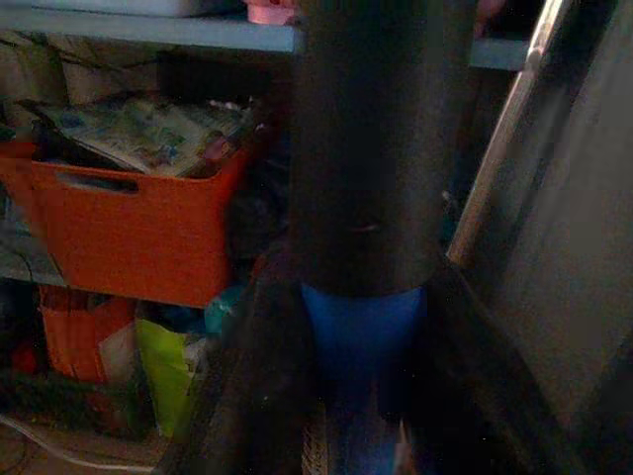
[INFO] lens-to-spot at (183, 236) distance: 0.457 metres.
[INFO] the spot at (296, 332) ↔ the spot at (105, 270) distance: 0.538 metres.
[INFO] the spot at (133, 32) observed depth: 0.364 metres.
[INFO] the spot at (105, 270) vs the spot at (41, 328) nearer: The spot at (105, 270).
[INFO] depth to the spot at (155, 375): 0.689 metres.
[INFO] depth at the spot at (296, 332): 0.061 metres.
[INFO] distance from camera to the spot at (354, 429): 0.076 metres.
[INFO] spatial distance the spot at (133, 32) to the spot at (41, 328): 0.637 metres.
